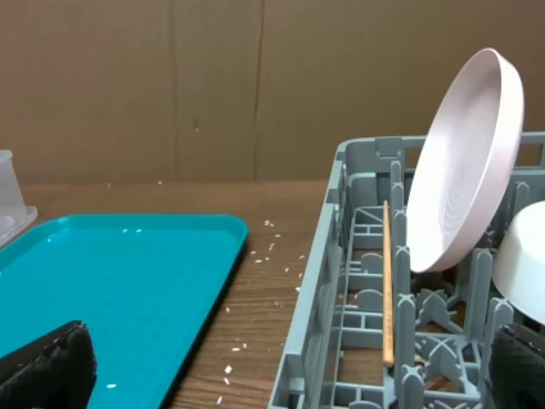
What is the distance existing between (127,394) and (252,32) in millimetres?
503

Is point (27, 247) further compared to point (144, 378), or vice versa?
point (27, 247)

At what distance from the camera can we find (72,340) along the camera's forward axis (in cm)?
8.9

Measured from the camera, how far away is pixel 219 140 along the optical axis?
69.9 cm

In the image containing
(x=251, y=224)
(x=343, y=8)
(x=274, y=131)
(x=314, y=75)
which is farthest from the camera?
(x=274, y=131)

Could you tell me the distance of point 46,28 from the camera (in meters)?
0.666

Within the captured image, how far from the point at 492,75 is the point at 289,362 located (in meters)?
0.265

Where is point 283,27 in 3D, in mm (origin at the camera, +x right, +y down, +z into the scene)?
(17, -261, 605)

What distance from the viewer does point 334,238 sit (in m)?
0.336

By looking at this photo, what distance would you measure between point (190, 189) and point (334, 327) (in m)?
0.419

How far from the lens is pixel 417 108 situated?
62.2cm

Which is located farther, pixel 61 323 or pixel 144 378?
pixel 61 323

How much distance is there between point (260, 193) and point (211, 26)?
26.3 centimetres

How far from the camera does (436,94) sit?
1.996ft

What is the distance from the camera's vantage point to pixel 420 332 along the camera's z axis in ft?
1.072

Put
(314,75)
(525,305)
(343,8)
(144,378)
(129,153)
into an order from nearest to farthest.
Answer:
(525,305) → (144,378) → (343,8) → (314,75) → (129,153)

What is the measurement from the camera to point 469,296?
0.931ft

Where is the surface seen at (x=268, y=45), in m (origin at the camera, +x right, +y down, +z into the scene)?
(-0.006, -0.239, 0.619)

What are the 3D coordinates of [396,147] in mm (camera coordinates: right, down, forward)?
(142, -65, 466)

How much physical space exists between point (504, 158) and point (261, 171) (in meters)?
0.499

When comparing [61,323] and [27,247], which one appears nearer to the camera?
[61,323]

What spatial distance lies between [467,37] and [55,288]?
613 millimetres

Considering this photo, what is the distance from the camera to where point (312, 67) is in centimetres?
62.2
